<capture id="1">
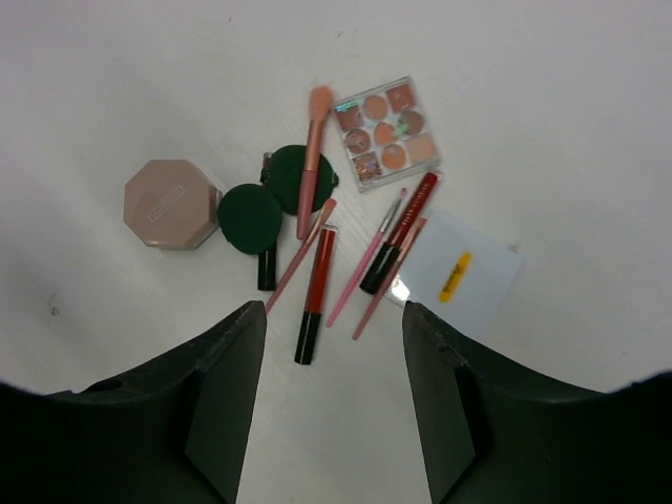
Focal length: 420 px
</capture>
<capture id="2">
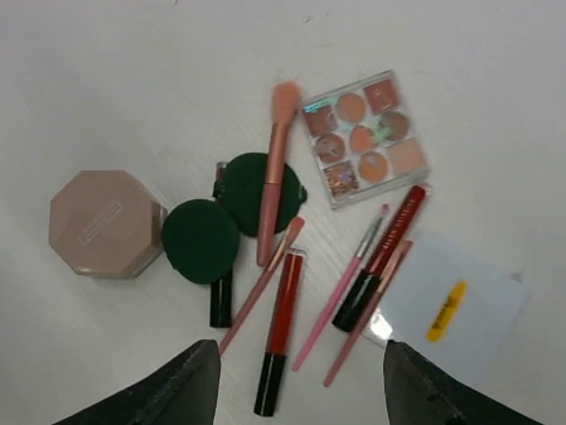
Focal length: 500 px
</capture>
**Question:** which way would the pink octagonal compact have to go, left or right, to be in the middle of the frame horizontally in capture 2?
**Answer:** Right

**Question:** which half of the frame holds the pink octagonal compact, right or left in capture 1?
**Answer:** Left

